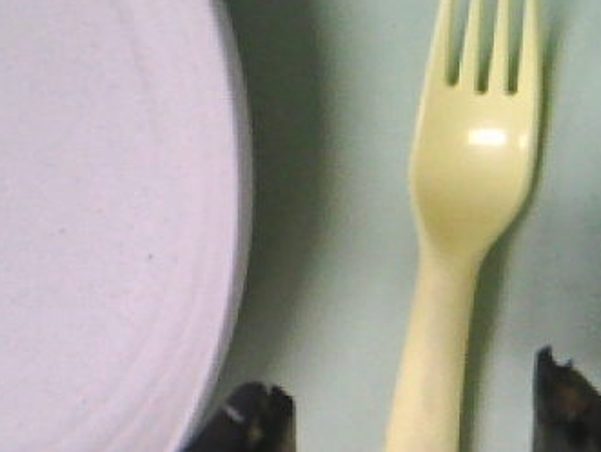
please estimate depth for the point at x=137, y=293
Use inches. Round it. 8
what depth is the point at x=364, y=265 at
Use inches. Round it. 8
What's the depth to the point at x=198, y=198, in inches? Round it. 8
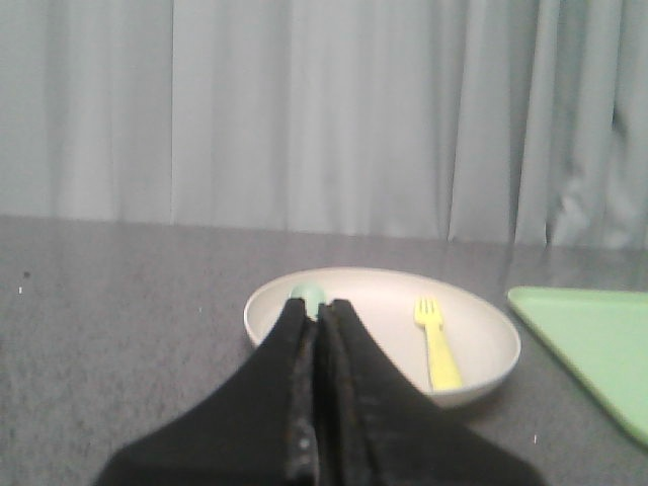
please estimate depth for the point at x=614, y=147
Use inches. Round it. 31
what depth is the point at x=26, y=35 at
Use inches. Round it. 28
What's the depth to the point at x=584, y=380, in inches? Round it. 15
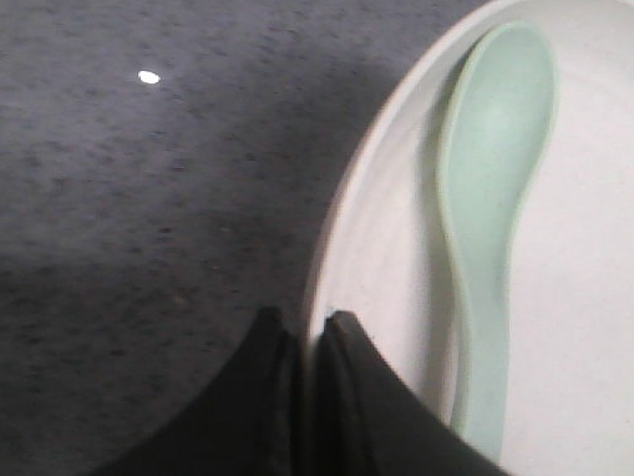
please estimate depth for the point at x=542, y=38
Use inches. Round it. 7
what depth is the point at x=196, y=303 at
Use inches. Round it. 8
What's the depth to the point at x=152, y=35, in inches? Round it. 9
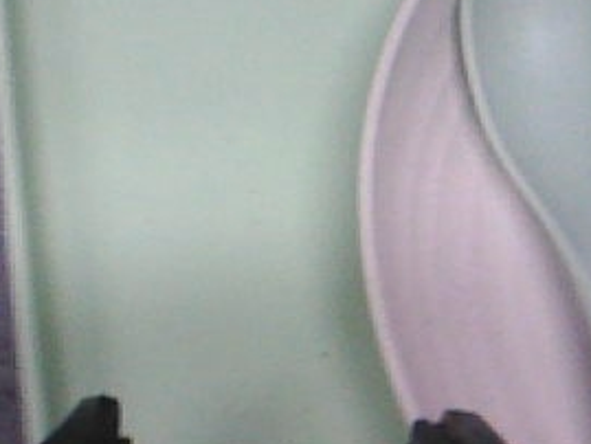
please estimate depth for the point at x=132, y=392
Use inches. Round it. 8
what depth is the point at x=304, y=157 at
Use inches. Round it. 9
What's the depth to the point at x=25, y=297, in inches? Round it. 8
